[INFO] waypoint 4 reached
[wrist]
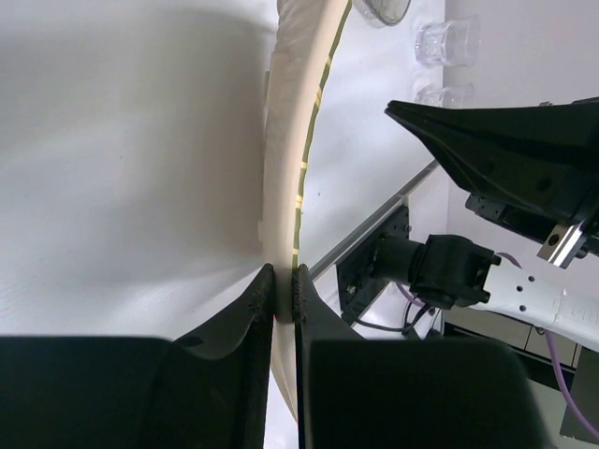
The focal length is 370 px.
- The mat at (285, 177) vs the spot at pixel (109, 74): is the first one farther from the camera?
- No.
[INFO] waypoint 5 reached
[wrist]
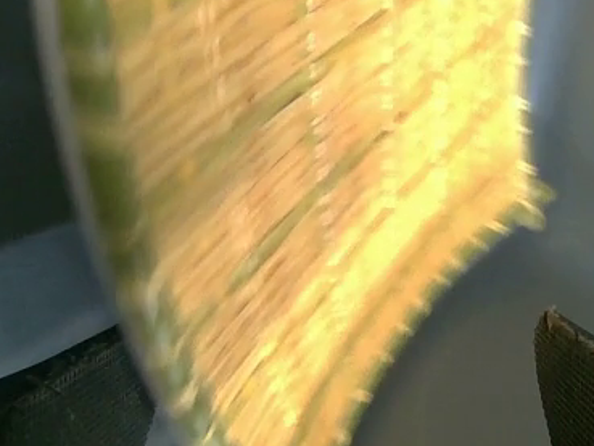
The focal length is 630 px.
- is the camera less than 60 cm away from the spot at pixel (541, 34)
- Yes.
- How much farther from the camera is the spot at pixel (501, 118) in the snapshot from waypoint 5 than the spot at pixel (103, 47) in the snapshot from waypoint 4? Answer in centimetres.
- 5.8 cm.
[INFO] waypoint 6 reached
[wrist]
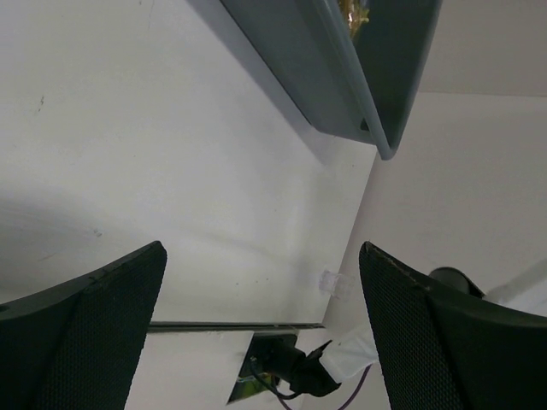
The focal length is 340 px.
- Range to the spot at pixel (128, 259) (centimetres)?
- 11.7 cm.
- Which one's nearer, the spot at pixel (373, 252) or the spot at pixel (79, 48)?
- The spot at pixel (373, 252).
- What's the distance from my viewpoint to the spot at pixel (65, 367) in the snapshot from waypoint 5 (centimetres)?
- 10.7 cm.
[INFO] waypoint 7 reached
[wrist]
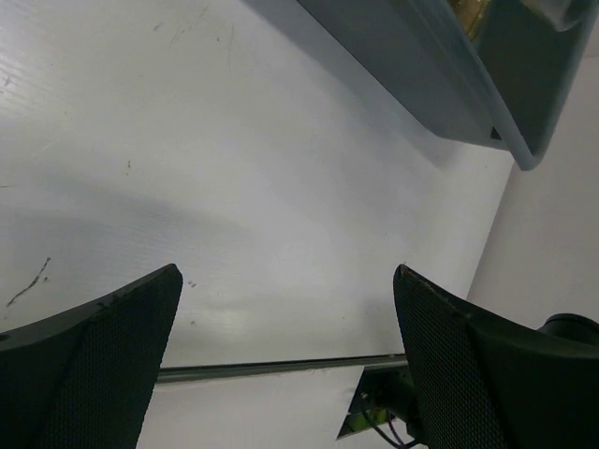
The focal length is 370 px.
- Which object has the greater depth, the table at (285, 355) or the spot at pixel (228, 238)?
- The table at (285, 355).
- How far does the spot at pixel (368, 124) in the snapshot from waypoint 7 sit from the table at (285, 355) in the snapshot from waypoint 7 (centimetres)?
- 30.2 cm.
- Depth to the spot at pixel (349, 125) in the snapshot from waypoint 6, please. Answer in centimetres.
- 50.6 cm.
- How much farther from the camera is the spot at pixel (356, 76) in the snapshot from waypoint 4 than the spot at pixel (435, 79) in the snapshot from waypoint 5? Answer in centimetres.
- 18.9 cm.
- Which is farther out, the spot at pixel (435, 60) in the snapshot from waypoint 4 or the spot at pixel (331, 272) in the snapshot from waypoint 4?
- The spot at pixel (435, 60) in the snapshot from waypoint 4.
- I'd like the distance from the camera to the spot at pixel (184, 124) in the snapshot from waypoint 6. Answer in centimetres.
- 36.6 cm.
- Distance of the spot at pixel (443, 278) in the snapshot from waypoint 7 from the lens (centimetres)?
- 72.4 cm.
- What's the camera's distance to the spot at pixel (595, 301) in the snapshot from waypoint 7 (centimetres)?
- 70.1 cm.
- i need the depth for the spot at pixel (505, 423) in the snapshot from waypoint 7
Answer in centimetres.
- 6.8 cm.
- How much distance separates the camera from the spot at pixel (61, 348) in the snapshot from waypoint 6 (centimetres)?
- 7.6 cm.
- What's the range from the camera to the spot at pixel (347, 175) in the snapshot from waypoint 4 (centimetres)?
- 43.7 cm.
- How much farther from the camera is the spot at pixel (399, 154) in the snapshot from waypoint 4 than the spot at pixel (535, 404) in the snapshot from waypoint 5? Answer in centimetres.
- 28.4 cm.
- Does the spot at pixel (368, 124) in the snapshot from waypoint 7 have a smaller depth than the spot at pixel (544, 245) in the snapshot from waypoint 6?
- Yes.
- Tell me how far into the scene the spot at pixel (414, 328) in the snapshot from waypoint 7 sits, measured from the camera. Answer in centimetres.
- 11.8 cm.
